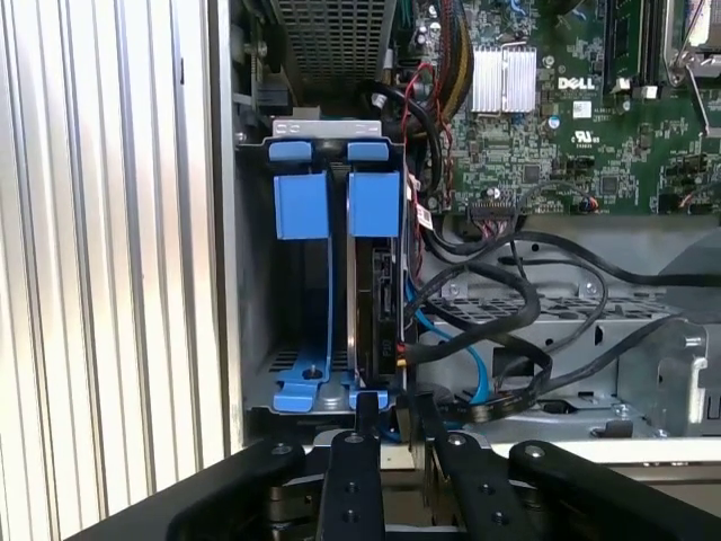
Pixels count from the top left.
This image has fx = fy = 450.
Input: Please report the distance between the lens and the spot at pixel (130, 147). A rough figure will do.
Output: Around 33cm.
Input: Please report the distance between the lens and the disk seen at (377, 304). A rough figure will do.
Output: Around 19cm.
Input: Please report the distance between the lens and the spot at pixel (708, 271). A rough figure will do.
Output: Around 26cm.
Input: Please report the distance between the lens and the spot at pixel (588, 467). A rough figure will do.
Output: Around 9cm.
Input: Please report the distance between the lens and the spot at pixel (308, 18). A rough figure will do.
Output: Around 19cm.
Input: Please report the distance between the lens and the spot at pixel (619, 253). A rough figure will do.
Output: Around 34cm.
